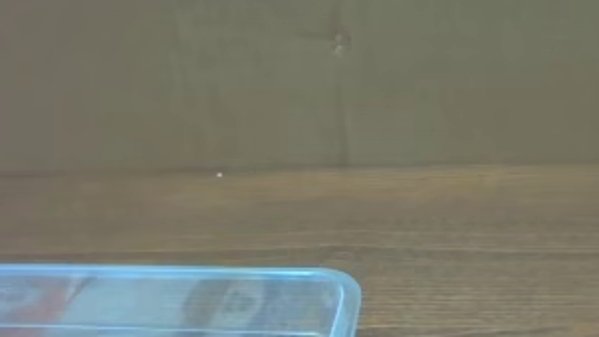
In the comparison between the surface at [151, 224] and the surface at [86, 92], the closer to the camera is the surface at [151, 224].
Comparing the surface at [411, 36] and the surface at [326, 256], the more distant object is the surface at [411, 36].
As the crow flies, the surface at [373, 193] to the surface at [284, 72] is 142 millimetres.
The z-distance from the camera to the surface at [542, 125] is 578 millimetres.
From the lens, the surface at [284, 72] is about 618 millimetres away.
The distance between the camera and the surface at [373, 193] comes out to 583 millimetres.
